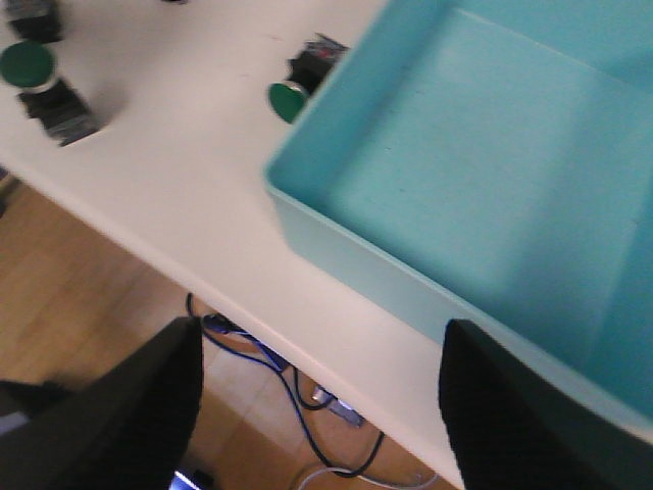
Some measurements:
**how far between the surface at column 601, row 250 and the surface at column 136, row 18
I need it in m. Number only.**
0.436

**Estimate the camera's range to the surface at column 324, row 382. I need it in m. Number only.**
0.345

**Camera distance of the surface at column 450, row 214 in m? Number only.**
0.384

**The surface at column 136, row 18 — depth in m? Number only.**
0.456

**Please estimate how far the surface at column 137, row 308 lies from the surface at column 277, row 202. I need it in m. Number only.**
0.933

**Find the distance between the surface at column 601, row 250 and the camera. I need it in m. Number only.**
0.380

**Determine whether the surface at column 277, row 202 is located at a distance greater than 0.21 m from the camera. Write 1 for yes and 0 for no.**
1

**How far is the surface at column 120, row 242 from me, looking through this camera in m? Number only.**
0.374

